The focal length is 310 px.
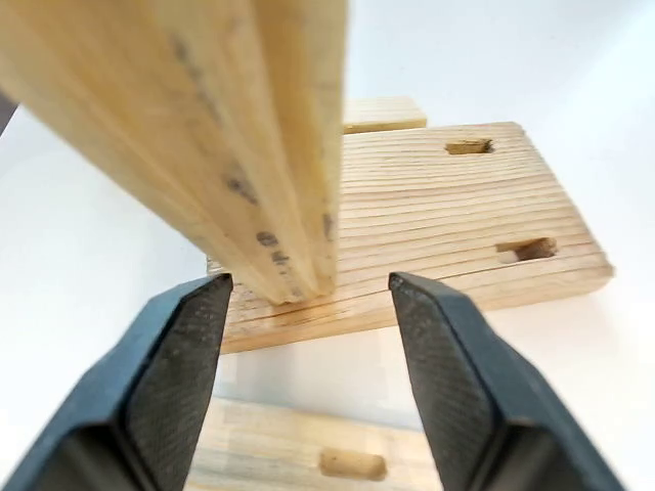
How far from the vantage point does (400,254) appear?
155mm

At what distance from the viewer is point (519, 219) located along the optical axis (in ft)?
0.551

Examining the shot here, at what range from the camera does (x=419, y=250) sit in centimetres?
15.7

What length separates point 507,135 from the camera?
7.88 inches

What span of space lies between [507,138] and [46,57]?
0.747 ft

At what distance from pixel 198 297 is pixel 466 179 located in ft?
0.536

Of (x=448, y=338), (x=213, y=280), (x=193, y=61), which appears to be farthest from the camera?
(x=213, y=280)

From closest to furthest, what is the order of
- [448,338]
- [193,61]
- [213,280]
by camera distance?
[193,61] → [448,338] → [213,280]

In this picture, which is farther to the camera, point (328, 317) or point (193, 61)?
point (328, 317)

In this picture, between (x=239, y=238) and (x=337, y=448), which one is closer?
(x=239, y=238)

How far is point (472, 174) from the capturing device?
18.2cm

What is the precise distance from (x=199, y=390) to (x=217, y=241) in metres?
0.038

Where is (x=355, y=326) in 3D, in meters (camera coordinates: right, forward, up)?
(0.016, 0.153, -0.032)

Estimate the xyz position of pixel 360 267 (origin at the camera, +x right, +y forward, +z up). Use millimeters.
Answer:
(19, 151, -2)

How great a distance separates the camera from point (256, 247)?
8.6cm

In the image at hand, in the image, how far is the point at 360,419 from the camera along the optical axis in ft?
0.477

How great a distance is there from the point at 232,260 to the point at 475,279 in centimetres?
11.6

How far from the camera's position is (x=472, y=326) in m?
0.064

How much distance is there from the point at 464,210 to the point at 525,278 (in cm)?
4.6

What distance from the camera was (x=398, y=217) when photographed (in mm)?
165

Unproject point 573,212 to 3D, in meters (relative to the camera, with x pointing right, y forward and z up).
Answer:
(0.139, 0.172, 0.028)

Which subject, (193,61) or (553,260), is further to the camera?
(553,260)

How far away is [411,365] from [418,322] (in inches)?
0.56
